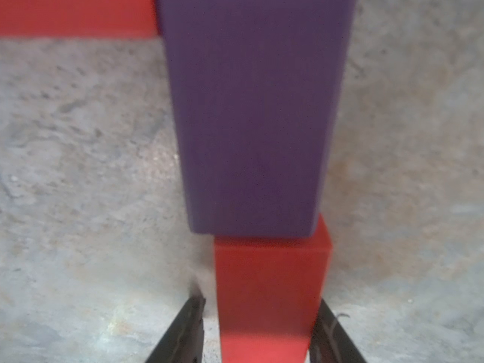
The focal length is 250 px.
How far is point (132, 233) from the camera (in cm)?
8.2
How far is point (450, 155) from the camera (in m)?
0.067
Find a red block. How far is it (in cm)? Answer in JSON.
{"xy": [273, 347], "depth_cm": 8.4}
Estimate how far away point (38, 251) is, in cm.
8.6
